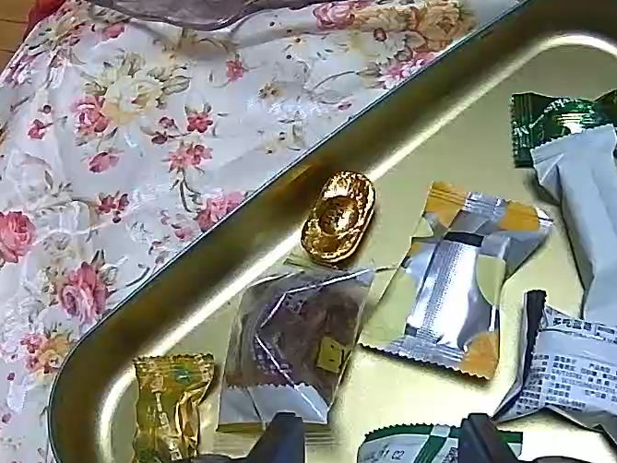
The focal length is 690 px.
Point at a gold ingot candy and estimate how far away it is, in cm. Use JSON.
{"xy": [339, 213], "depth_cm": 26.8}
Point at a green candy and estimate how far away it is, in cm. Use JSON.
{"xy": [575, 121], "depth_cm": 27.3}
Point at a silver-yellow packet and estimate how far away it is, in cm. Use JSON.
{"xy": [459, 287], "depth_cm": 24.7}
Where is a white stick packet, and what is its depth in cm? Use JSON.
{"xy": [607, 231], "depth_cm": 24.5}
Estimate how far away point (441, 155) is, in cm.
28.7
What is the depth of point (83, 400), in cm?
24.8
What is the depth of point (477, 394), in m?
0.24
